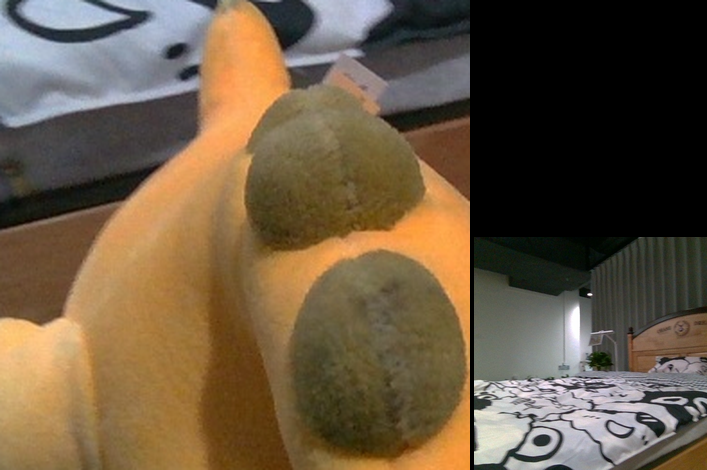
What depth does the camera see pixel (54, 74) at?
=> Pixel (54, 74) sits about 339 millimetres away.
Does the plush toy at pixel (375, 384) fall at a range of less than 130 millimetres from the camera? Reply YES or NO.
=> YES
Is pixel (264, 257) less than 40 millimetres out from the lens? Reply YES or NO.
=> NO
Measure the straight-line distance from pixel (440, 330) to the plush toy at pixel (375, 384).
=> Best guess: 9 millimetres.
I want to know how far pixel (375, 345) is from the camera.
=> Close to 67 millimetres.
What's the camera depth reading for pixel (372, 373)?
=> About 66 millimetres from the camera.
